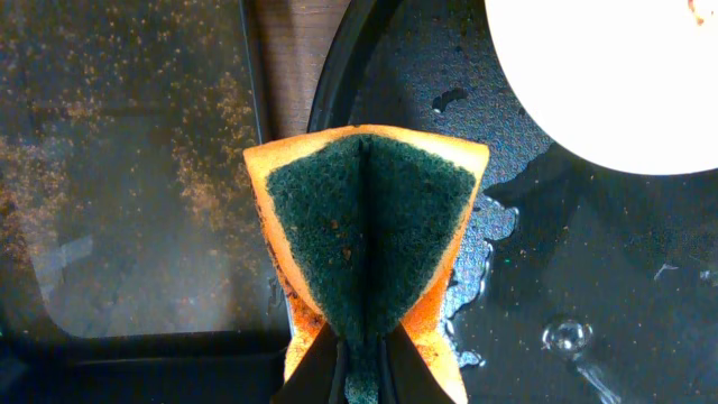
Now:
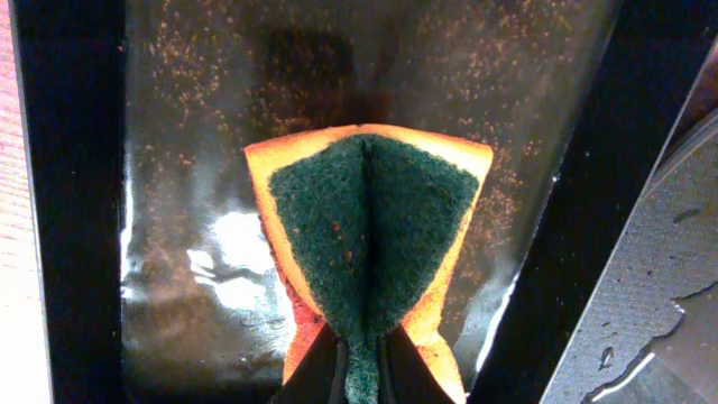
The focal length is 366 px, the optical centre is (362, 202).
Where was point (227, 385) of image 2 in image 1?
[88, 340]
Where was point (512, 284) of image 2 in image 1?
hidden
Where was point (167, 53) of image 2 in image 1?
out of view
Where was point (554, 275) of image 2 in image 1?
hidden
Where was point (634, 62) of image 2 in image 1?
out of view
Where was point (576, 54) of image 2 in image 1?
out of view
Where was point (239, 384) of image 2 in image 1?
[97, 338]
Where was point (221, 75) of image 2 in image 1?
out of view
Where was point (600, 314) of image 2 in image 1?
hidden
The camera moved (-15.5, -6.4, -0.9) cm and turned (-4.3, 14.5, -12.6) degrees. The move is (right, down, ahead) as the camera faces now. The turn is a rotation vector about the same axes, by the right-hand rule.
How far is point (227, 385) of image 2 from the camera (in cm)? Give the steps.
Match in image 1: (88, 340)
Lens distortion: small
Corrected for the turn = (88, 340) rotated by (4.3, -14.5, 12.6) degrees = (-115, 254)
Disparity in x = -115 - 227 = -342 px
Pixels from centre = -115 - 362 = -477 px
Depth = (focal length * move right - pixels from centre * move ahead) / disparity = (366 * (-15.5) - (-477) * (-0.9)) / (-342) = (-5673 - 429.3) / (-342) = -6102.3 / (-342) = 17.8 cm
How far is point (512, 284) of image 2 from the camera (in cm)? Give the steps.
Match in image 1: hidden, so can't triangulate
Depth by eye ~ 17.9 cm
